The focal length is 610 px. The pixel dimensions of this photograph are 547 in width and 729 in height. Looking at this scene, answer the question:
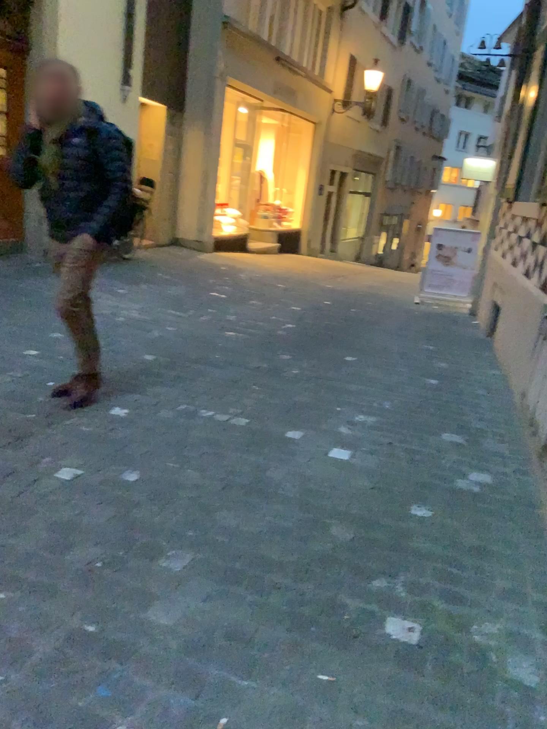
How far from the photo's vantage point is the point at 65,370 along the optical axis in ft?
12.2

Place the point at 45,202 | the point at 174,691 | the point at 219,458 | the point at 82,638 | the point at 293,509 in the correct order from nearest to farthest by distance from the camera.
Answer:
the point at 174,691
the point at 82,638
the point at 293,509
the point at 219,458
the point at 45,202

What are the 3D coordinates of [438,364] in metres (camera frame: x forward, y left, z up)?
(4.78, -1.31, -0.06)

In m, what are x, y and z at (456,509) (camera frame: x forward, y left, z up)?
(2.54, -0.77, -0.64)

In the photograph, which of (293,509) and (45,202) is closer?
(293,509)

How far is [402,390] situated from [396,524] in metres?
1.72

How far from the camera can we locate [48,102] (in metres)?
2.89

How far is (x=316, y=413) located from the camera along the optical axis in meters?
3.46

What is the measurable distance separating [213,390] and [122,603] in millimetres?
1937

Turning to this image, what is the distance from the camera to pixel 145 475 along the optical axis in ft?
8.45

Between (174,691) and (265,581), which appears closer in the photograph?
(174,691)

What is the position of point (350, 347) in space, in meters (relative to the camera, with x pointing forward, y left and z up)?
(4.97, -0.64, 0.07)

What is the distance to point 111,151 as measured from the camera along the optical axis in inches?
118

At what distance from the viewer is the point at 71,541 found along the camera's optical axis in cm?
208

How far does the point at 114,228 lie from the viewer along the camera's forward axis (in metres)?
3.11

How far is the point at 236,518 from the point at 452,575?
0.81 meters

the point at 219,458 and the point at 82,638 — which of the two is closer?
the point at 82,638

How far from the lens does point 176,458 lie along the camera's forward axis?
2.76 meters

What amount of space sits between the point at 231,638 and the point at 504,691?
0.75 metres

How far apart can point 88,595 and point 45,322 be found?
10.6 feet

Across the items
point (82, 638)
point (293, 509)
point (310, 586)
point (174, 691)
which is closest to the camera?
point (174, 691)

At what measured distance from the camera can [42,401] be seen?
10.6 ft

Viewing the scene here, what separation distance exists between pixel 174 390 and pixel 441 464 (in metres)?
1.58
